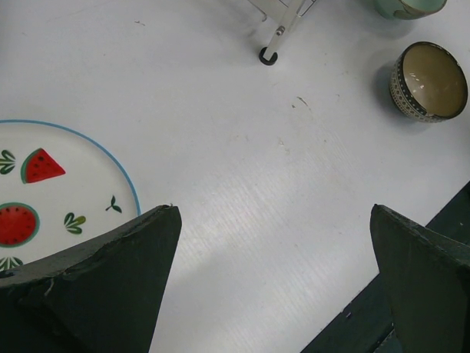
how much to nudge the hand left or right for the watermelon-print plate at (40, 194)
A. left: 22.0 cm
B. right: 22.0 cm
A
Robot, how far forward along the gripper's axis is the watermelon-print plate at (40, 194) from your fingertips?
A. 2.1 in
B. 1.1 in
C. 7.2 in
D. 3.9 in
D
